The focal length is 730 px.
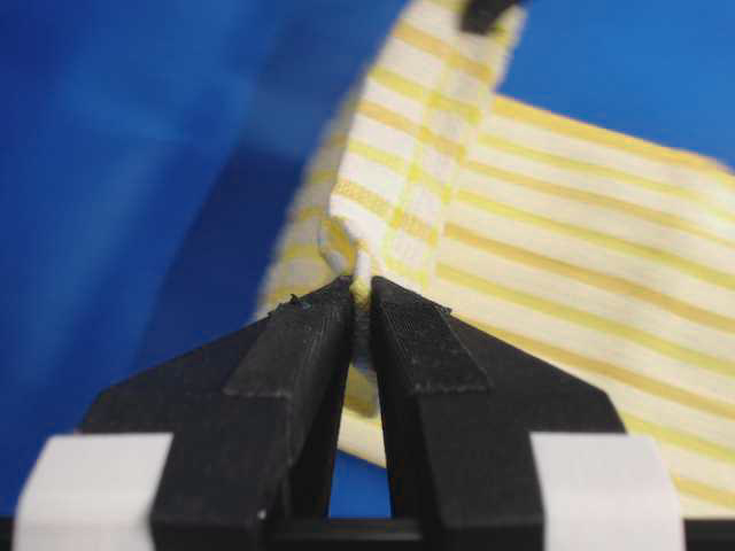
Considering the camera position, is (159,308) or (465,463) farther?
(159,308)

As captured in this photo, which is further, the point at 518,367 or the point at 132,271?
the point at 132,271

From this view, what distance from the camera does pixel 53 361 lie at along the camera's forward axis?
0.725 feet

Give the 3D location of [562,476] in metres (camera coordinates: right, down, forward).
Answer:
(0.020, 0.019, 0.069)

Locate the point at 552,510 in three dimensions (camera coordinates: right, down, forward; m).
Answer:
(0.018, 0.022, 0.066)

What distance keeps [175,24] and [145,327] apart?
0.114 metres

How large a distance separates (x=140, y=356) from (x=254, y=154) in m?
0.077

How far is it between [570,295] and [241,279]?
0.104 m

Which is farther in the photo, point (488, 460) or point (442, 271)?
point (442, 271)

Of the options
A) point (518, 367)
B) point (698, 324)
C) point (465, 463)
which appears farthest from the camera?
point (698, 324)

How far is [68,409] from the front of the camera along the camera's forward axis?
218mm

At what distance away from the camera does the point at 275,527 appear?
0.073 metres

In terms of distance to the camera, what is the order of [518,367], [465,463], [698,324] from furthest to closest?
[698,324] > [518,367] > [465,463]

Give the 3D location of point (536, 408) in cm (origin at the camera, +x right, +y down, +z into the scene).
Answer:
(2.2, 1.6, 8.7)

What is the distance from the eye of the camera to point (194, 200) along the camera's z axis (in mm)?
241

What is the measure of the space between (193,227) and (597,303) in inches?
5.18

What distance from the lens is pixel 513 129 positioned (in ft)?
0.834

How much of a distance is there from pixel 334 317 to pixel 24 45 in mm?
195

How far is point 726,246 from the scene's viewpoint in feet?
0.772

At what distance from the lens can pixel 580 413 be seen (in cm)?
8.3

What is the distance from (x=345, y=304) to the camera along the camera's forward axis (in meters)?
0.132

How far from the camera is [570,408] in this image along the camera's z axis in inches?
3.37
